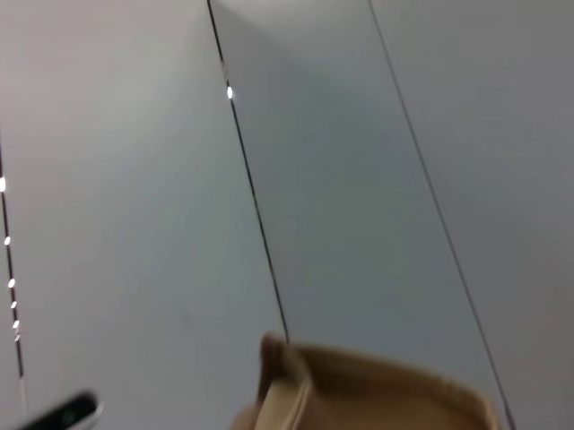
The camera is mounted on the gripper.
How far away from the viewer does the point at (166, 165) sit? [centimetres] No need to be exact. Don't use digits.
ninety-three centimetres
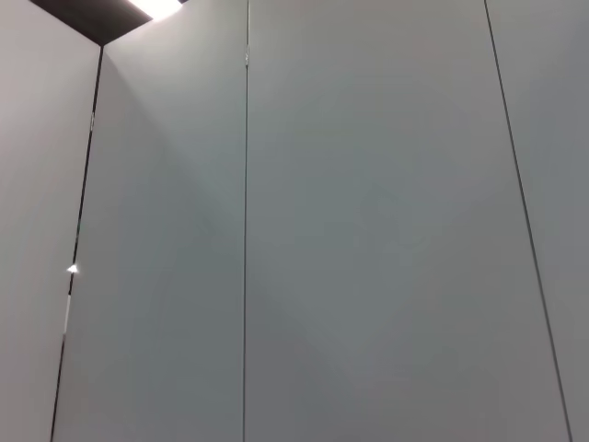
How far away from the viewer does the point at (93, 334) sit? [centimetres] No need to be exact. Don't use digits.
ninety-six centimetres
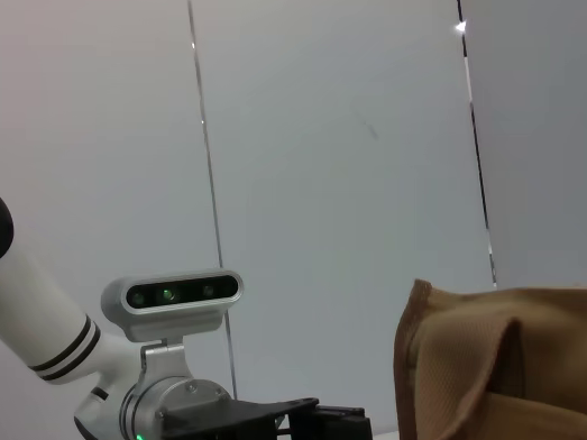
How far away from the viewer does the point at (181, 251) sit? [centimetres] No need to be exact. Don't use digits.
eighty-nine centimetres
